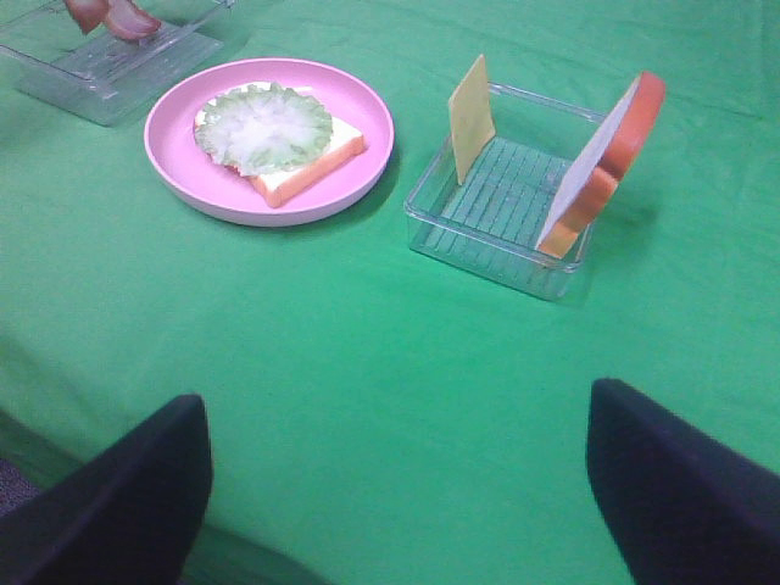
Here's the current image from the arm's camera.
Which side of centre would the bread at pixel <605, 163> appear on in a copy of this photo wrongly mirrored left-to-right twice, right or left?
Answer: Right
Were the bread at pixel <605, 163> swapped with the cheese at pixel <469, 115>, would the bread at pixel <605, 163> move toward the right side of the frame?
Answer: No
